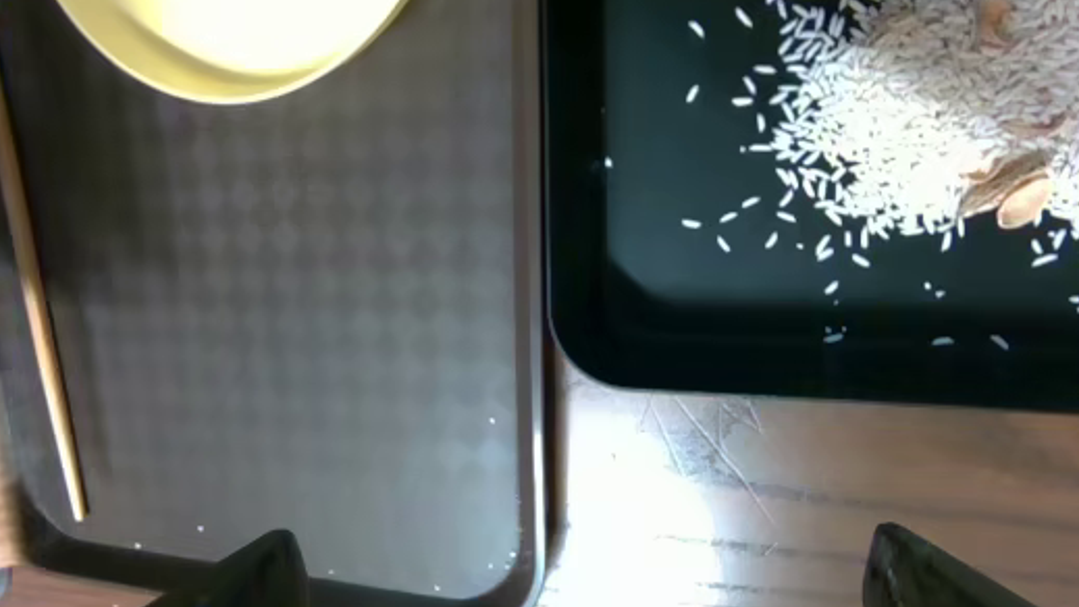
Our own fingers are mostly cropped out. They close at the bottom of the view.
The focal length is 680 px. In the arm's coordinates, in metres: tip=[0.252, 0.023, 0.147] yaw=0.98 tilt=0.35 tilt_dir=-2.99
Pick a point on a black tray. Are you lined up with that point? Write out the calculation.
Black tray: pixel (682, 314)
Going straight down, the gripper lands at: (667, 384)
Error right in the image ≈ 0.001 m
Error up in the image ≈ 0.018 m
Image right, in the arm's axes = (cos(yaw), sin(yaw)) = (cos(0.98), sin(0.98)) = (0.557, 0.830)
Image up, in the arm's axes = (-sin(yaw), cos(yaw)) = (-0.830, 0.557)
Move = error right × image right + error up × image up = 0.001 × (0.557, 0.830) + 0.018 × (-0.830, 0.557) = (-0.014, 0.011) m
Target = tip + move = (0.252, 0.023) + (-0.014, 0.011) = (0.238, 0.034) m
Distance to move = √((-0.014)² + 0.011²) = 0.018 m
Lined up (within 0.02 m)? 0.018 < 0.02, so yes
